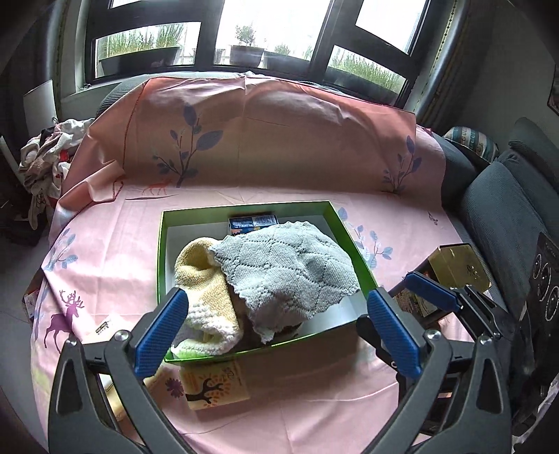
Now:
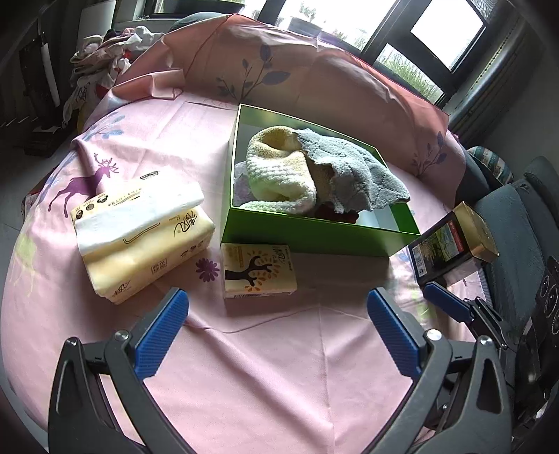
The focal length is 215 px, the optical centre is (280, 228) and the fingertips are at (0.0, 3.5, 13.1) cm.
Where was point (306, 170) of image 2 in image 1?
[226, 303]
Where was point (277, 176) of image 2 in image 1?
[198, 319]
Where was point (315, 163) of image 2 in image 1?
[235, 291]
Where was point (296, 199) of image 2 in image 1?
[219, 342]
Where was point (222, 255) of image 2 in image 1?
[180, 380]
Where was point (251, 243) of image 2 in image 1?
[202, 366]
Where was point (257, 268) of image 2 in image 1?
[210, 389]
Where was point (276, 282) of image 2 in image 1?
[230, 397]
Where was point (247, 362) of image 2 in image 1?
[222, 452]
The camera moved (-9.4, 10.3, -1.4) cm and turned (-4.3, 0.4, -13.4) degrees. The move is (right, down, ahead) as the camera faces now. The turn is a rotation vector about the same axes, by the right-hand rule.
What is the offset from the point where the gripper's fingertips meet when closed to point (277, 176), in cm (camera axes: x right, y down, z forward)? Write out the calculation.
Same point in image 1: (198, 319)
Lens distortion: too large to triangulate
Depth by eye: about 20.2 cm
Right of the camera = (x - centre x) * depth / focal length = (277 - 280) * 20.2 / 215 = -0.3 cm
Down from the camera = (y - centre y) * depth / focal length = (176 - 228) * 20.2 / 215 = -4.9 cm
Offset = (right, down, depth) - fingertips = (-0.3, -4.9, 20.2) - (0.0, 3.5, 13.1) = (-0.3, -8.4, 7.1) cm
Between the fingers? no
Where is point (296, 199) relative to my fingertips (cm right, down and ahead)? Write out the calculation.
Same point in image 1: (219, 342)
Lens distortion: too large to triangulate
Depth by eye: about 19.4 cm
Right of the camera = (x - centre x) * depth / focal length = (296 - 280) * 19.4 / 215 = 1.4 cm
Down from the camera = (y - centre y) * depth / focal length = (199 - 228) * 19.4 / 215 = -2.6 cm
Offset = (right, down, depth) - fingertips = (1.4, -2.6, 19.4) - (0.0, 3.5, 13.1) = (1.4, -6.1, 6.3) cm
Between the fingers? no
